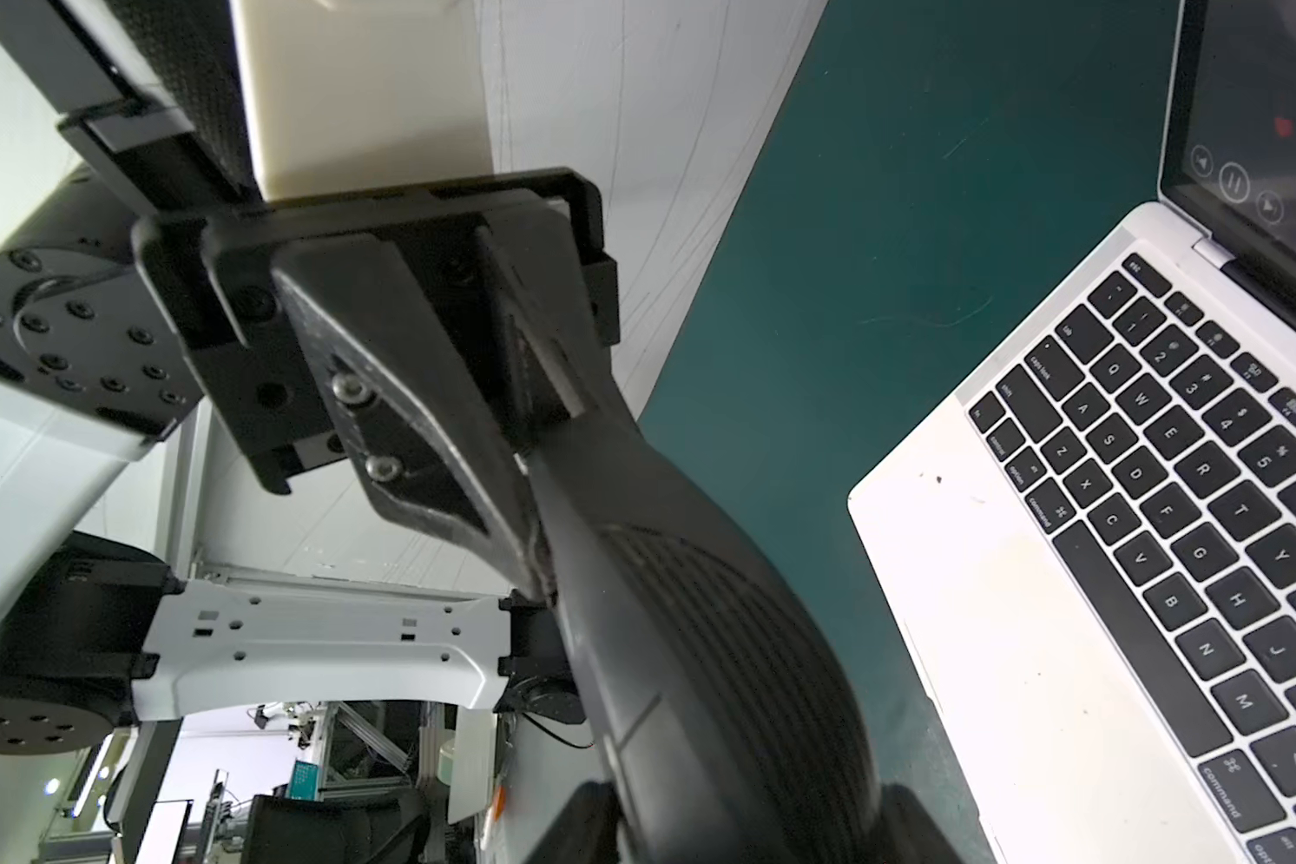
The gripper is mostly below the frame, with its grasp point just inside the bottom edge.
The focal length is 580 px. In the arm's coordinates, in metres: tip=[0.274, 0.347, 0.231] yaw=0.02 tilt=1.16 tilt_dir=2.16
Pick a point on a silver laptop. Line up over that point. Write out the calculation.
Silver laptop: at (1201, 530)
Going straight down, the gripper lands at: (1175, 798)
Error right in the image: about 0.033 m
Error up in the image: about 0.089 m
Image right, in the arm's axes = (cos(yaw), sin(yaw)) = (cos(0.02), sin(0.02)) = (1.000, 0.020)
Image up, in the arm's axes = (-sin(yaw), cos(yaw)) = (-0.020, 1.000)
Move = error right * image right + error up * image up = 0.033 * (1.000, 0.020) + 0.089 * (-0.020, 1.000) = (0.031, 0.090) m
New position = tip + move = (0.274, 0.347) + (0.031, 0.090) = (0.305, 0.437) m
Length of the move = sqrt(0.031^2 + 0.090^2) = 0.095 m
Lined up before moving (within 0.02 m)? 0.095 >= 0.02, so no
